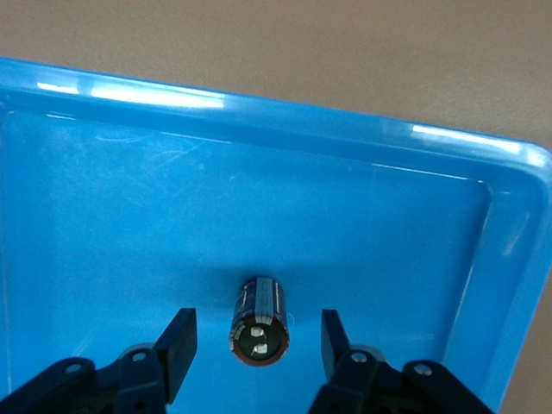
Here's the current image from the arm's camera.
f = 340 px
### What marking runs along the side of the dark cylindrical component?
A lighter grey stripe.

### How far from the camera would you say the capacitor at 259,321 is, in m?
0.163 m

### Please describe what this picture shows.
The picture shows a dark cylindrical component, which appears to be a capacitor, lying in a shiny blue tray on a brownish surface, with two black gripper fingers at the lower edge of the view.

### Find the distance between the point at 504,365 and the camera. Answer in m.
0.197 m

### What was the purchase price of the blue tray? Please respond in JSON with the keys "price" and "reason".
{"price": null, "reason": "The purchase price cannot be determined from the photo."}

